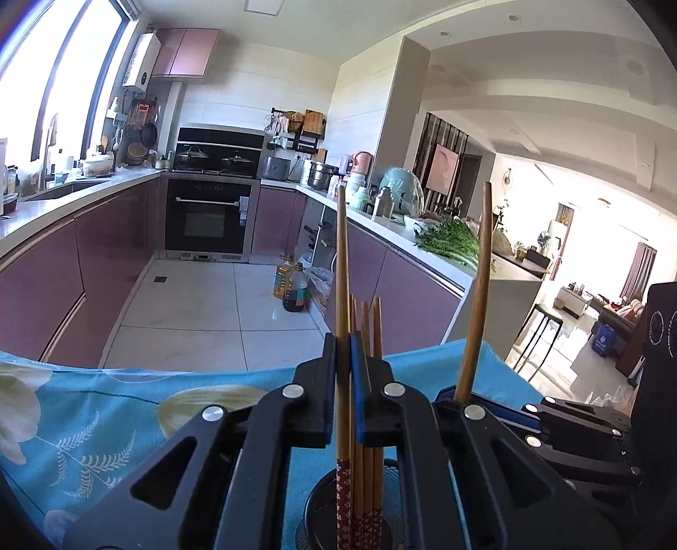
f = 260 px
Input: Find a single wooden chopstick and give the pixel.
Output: (342, 296)
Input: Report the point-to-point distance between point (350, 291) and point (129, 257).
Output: They're about 145 centimeters apart.
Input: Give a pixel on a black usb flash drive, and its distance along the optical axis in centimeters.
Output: I don't see a black usb flash drive.
